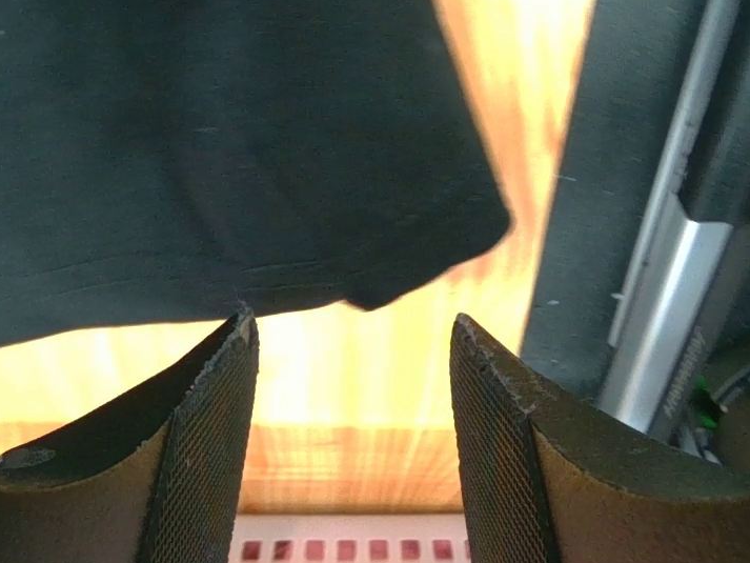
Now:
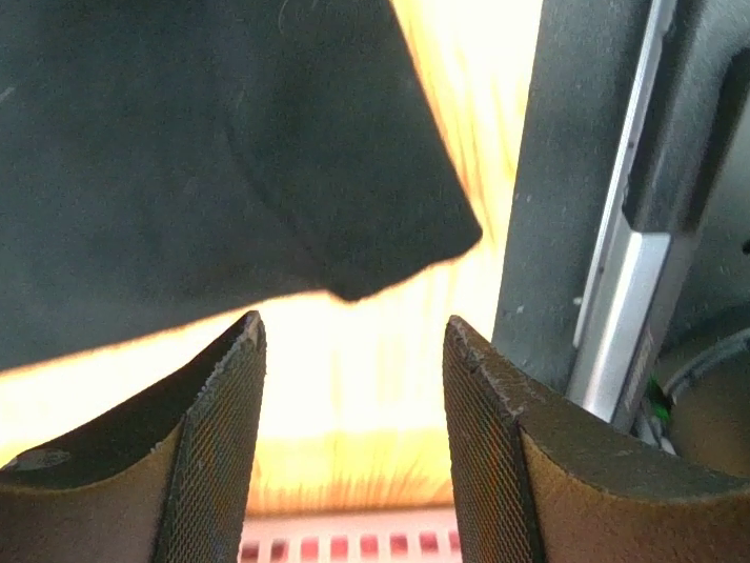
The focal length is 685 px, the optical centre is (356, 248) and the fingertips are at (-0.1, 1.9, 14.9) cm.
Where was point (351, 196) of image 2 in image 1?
[365, 173]
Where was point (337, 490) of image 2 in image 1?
[347, 490]
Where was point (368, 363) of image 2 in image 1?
[384, 358]
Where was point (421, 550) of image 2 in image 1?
[433, 553]
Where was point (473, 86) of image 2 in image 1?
[518, 37]
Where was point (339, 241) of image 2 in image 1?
[352, 223]
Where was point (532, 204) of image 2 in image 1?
[573, 187]
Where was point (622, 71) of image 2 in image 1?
[683, 35]
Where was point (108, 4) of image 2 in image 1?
out of view
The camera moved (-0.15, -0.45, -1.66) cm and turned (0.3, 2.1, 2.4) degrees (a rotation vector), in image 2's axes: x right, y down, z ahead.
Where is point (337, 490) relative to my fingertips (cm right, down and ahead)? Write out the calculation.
In image 1: (347, 490)
Lens distortion: small
Without the rotation = (347, 490) rotated by (-0.3, -2.1, -2.4) degrees = (332, 495)
Parallax in x = 332 − 337 = -5 px, too small to triangulate
Estimated depth ≈ 24.7 cm
Right of the camera = (x − centre x) × depth / focal length = (337 − 356) × 24.7 / 685 = -0.7 cm
Down from the camera = (y − centre y) × depth / focal length = (490 − 248) × 24.7 / 685 = 8.7 cm
Offset = (right, down, depth) − fingertips = (-0.7, 8.7, 24.7) − (-0.1, 1.9, 14.9) = (-0.6, 6.8, 9.8) cm
If I closed now, would that point be between the fingertips? no
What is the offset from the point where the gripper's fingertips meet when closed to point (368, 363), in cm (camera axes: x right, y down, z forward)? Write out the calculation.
In image 1: (384, 358)
Lens distortion: small
Without the rotation = (384, 358) rotated by (-0.3, -2.1, -2.4) degrees = (364, 361)
Parallax in x = 364 − 368 = -4 px, too small to triangulate
Estimated depth ≈ 20.2 cm
Right of the camera = (x − centre x) × depth / focal length = (368 − 356) × 20.2 / 685 = 0.4 cm
Down from the camera = (y − centre y) × depth / focal length = (363 − 248) × 20.2 / 685 = 3.4 cm
Offset = (right, down, depth) − fingertips = (0.4, 3.4, 20.2) − (-0.1, 1.9, 14.9) = (0.5, 1.5, 5.3) cm
If I closed now, would that point be between the fingertips? no
